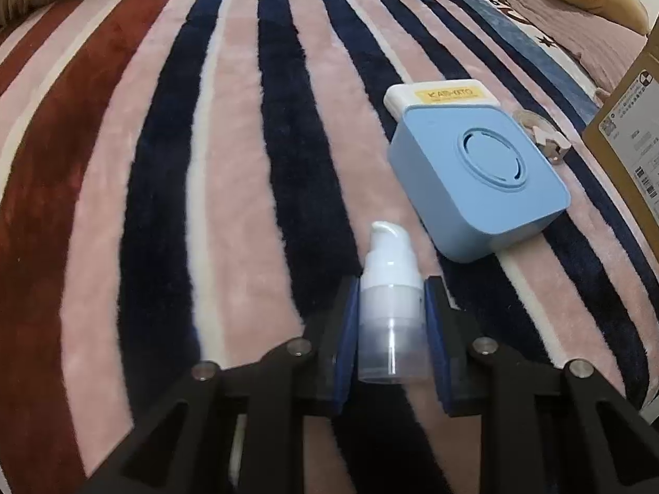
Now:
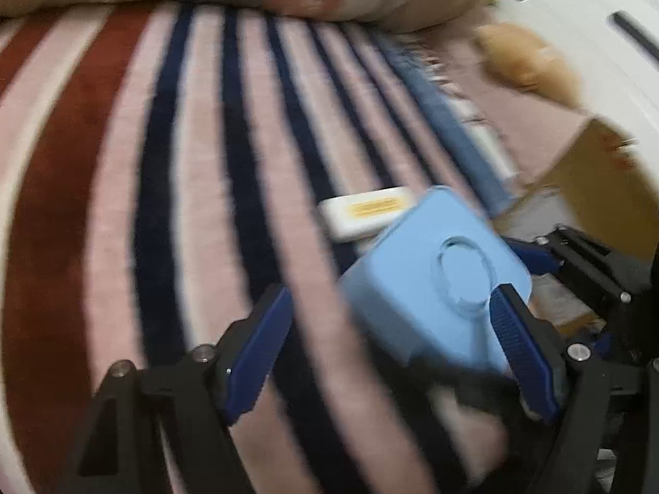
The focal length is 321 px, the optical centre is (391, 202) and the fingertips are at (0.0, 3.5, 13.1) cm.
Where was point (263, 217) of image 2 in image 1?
[306, 101]
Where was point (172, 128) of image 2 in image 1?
[201, 41]
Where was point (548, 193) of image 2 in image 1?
[640, 84]
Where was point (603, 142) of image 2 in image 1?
out of view
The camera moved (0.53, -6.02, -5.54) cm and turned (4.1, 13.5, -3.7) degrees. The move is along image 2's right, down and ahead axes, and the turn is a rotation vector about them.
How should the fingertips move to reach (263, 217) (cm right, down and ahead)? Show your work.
Same point in image 1: (306, 101)
Lens distortion: small
Without the rotation = (306, 101) rotated by (-4.1, -13.5, 3.7) degrees = (228, 109)
Disparity in y = 109 - 217 = -108 px
Pixels from centre = 109 - 202 = -93 px
Depth = (focal length * move down - pixels from centre * move ahead) / disparity = (321 * (-6.02) - (-93) * (-5.54)) / (-108) = (-1932.42 - 515.22) / (-108) = -2447.64 / (-108) = 22.7 cm
Right of the camera ~ -9.6 cm
Down from the camera ~ 1.1 cm
Offset = (right, down, depth) - fingertips = (-9.6, 1.1, 22.7) - (0.0, 3.5, 13.1) = (-9.6, -2.4, 9.6) cm
Is that point where the fingertips would close? no
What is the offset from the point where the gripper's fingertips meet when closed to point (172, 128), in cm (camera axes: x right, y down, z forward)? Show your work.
Same point in image 1: (201, 41)
Lens distortion: too large to triangulate
Depth by eye ~ 21.7 cm
Right of the camera ~ -18.2 cm
Down from the camera ~ -6.1 cm
Offset = (right, down, depth) - fingertips = (-18.2, -6.1, 21.7) - (0.0, 3.5, 13.1) = (-18.2, -9.6, 8.6) cm
Is that point where the fingertips would close? no
